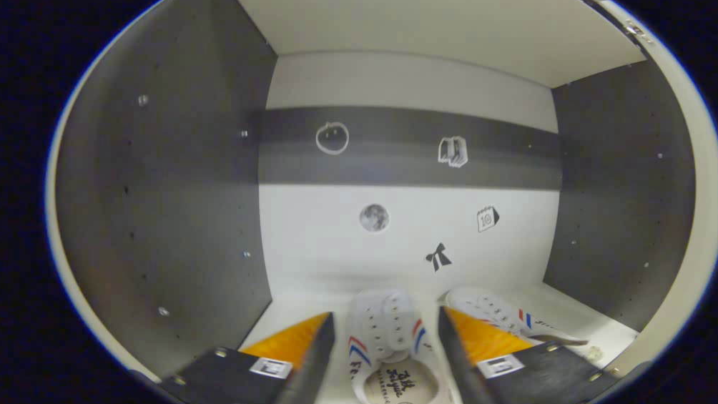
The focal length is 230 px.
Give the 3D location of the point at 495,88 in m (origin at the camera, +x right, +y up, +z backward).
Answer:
(0.219, 0.216, -0.283)

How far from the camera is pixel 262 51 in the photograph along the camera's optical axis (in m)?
0.237

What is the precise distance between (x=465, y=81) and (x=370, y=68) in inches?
5.97

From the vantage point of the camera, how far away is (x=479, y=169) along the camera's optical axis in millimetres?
304

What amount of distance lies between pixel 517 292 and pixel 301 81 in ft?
1.813

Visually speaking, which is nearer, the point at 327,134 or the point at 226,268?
the point at 226,268

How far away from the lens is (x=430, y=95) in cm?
29.1

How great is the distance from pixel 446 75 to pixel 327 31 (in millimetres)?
197

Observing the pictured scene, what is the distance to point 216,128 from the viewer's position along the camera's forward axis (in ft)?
0.626

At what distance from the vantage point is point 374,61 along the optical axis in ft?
0.937

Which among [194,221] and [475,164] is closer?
[194,221]

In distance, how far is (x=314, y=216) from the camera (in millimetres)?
320

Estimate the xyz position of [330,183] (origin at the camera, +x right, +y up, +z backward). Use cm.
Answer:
(-4.0, 2.9, -31.3)

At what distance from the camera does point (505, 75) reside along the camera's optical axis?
278 mm

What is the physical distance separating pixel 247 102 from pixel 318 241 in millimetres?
240

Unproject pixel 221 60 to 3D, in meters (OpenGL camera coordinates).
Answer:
(-0.149, 0.162, -0.158)

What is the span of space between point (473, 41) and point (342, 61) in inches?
7.83

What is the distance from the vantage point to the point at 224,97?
0.191 meters

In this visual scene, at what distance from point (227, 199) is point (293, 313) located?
0.722 feet

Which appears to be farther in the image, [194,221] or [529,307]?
[529,307]

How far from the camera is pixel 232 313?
21.3 cm
